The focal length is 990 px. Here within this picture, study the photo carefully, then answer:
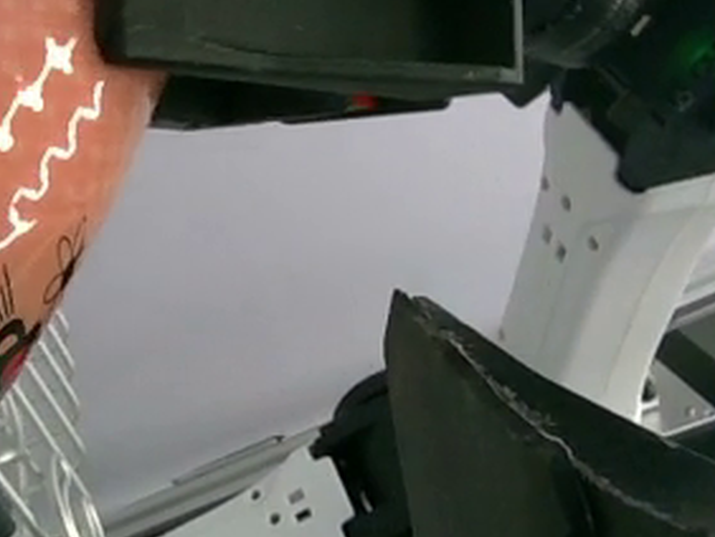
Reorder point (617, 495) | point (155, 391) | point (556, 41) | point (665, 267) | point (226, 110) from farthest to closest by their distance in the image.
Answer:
point (155, 391)
point (665, 267)
point (556, 41)
point (226, 110)
point (617, 495)

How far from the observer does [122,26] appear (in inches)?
5.42

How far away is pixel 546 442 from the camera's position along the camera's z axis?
0.095 m

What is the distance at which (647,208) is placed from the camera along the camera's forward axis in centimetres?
35.0

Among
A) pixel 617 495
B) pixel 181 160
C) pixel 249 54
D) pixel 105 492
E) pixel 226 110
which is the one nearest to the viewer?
pixel 617 495

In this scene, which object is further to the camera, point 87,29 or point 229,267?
point 229,267

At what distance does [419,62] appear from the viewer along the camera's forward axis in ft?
0.610

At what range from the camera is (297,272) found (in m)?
0.794

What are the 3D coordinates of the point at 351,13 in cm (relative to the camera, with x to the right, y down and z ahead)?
(-0.1, -4.5, 17.3)

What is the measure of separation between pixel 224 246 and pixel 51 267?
626 millimetres

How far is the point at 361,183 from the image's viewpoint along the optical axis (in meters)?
0.761

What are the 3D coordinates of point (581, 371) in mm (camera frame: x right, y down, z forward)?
(87, 40, 413)

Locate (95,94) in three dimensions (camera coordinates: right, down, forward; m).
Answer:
(-0.037, -0.025, 0.136)

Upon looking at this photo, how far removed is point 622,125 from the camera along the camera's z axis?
335 millimetres

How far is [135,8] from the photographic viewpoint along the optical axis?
0.456 ft

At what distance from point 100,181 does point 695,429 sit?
2.946ft

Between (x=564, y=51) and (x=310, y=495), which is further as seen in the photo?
(x=310, y=495)

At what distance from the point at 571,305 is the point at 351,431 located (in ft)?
0.463

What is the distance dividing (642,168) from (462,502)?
239mm

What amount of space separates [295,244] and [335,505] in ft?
1.094

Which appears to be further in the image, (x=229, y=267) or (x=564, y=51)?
(x=229, y=267)

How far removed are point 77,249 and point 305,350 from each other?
722 mm

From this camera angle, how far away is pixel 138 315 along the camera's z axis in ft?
2.512
